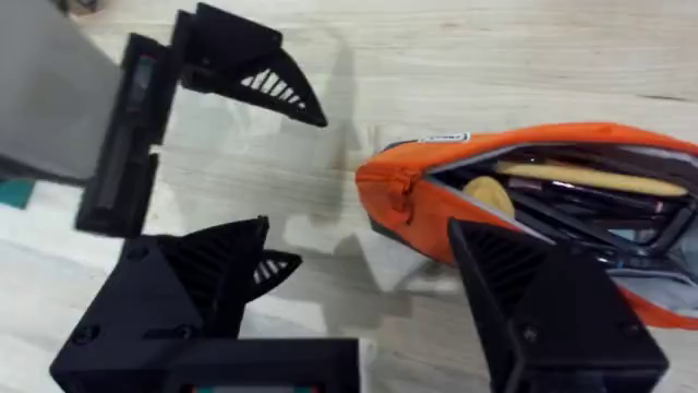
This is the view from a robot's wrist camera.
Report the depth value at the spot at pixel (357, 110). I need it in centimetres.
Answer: Around 37.0 centimetres.
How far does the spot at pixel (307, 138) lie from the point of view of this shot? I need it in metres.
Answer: That's 0.378 metres.
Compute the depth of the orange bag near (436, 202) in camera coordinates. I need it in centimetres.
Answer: It's roughly 24.4 centimetres from the lens.
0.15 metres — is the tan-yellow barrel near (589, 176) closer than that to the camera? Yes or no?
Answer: no
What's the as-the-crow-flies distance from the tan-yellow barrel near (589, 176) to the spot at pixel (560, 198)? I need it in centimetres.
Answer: Best guess: 2.5 centimetres.
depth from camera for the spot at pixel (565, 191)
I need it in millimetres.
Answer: Depth: 278 millimetres.
